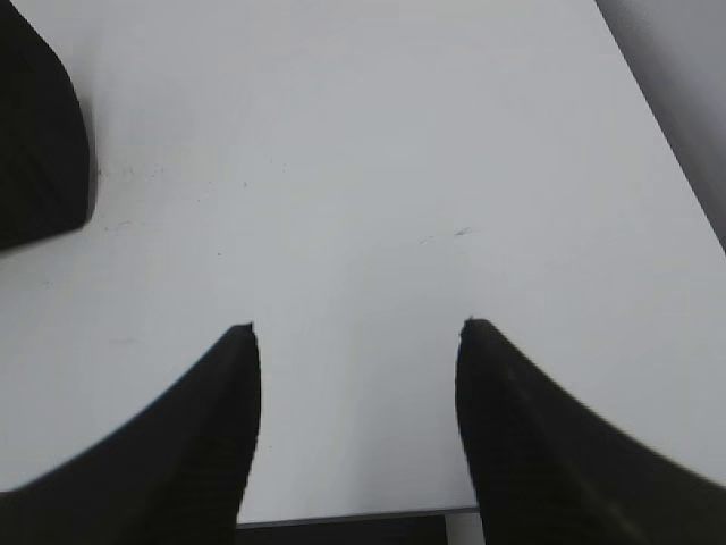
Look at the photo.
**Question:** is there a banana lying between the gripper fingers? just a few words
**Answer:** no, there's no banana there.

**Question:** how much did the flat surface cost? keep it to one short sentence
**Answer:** i can't tell what it cost from a photo.

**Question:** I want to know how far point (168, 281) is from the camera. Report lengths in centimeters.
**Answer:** roughly 36.5 cm

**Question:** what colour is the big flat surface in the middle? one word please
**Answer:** white

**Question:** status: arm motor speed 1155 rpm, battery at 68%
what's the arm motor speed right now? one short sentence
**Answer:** the arm motor speed is 1155 rpm.

